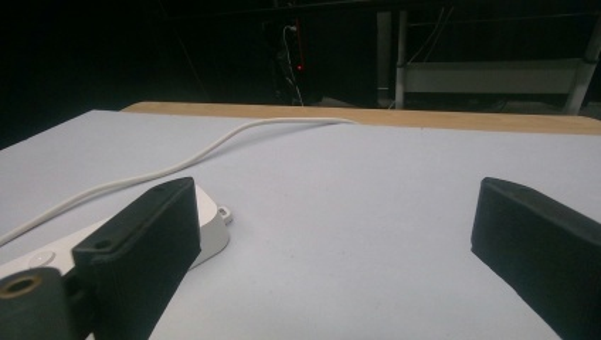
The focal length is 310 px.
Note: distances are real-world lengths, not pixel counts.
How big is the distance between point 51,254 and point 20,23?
0.785 m

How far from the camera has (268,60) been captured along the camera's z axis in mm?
1609

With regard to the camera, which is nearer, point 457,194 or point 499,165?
point 457,194

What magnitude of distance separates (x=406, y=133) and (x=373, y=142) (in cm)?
4.3

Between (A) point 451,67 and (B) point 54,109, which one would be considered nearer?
(B) point 54,109

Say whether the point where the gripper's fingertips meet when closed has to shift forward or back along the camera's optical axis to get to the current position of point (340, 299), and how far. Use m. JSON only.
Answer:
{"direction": "forward", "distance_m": 0.080}

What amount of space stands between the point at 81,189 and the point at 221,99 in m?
1.294

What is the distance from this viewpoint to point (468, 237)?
22.2cm

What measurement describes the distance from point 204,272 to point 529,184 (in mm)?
275

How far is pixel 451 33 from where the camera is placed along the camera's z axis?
1.726 metres

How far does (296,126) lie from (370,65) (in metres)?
1.533

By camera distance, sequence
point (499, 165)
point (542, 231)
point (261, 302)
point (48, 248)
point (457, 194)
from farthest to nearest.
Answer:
point (499, 165)
point (457, 194)
point (48, 248)
point (261, 302)
point (542, 231)

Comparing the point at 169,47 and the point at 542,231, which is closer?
the point at 542,231

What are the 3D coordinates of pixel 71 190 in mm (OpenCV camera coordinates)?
(-260, 24, 348)

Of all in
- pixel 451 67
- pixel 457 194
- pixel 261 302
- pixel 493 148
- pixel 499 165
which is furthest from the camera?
pixel 451 67

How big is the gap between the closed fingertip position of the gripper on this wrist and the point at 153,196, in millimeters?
57

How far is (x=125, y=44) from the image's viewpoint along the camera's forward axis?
1.073 m

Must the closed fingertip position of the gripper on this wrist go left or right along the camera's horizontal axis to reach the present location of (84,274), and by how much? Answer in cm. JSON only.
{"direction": "left", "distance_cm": 4.9}

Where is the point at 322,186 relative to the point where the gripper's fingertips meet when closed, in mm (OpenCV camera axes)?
(13, 9, 184)

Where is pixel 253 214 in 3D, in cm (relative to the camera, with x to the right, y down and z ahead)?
(-4.2, 4.0, 27.4)

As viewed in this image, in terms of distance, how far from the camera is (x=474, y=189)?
266 mm

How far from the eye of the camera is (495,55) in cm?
164.9

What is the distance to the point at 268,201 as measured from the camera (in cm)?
28.7

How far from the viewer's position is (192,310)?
0.649 ft

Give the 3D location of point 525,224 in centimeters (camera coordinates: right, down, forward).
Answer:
(5.5, 1.3, 7.4)

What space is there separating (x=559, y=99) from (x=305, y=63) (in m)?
1.397

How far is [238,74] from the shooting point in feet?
5.098
